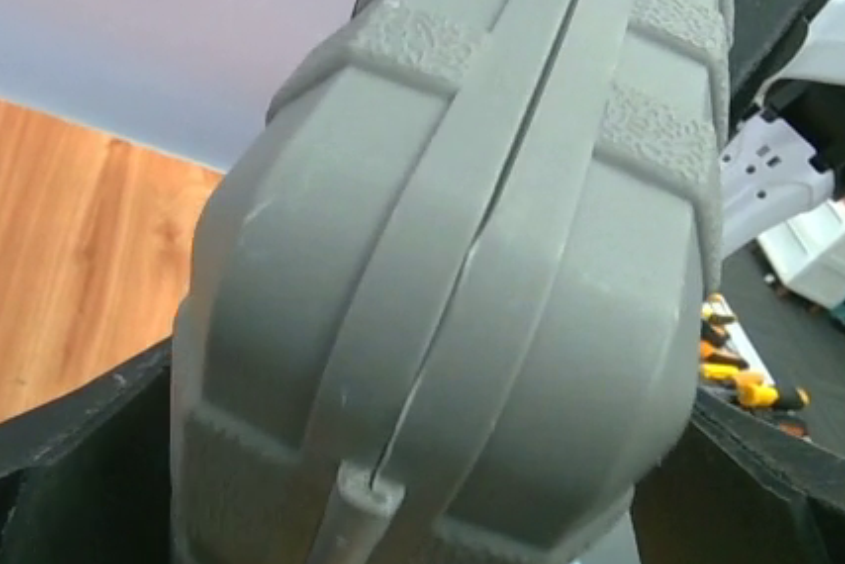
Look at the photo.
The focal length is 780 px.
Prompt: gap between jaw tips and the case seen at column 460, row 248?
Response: 3.7 in

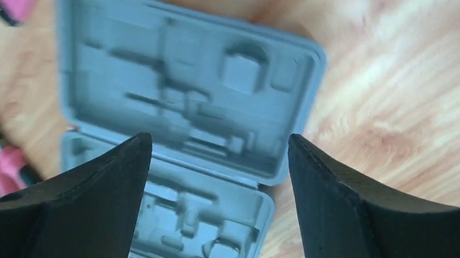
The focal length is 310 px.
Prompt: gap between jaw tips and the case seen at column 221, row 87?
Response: 3.9 in

